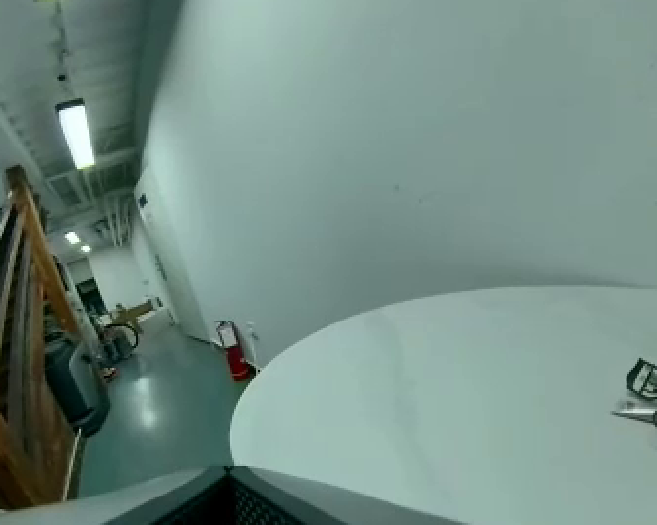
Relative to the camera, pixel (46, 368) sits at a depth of 1.26 m.
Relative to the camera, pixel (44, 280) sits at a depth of 1.82 m.
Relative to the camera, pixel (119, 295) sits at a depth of 3.51 m.
